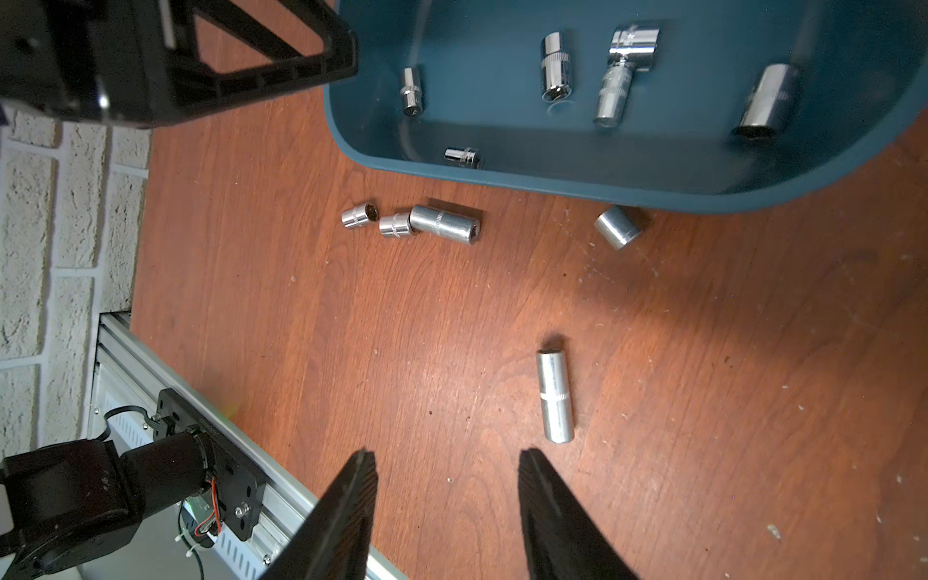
Q: For alignment with the short socket at (x=617, y=225), how should the TCP move sideways and vertically in the tool frame?
A: Right by 85 millimeters, up by 39 millimeters.
Q: Is the gap between the fingertips and the long socket at (x=556, y=397) smaller than 150 millimeters?
A: Yes.
Q: How far past the fingertips, in the pointing direction, is the short socket at (x=617, y=225)?
A: Around 103 millimeters.
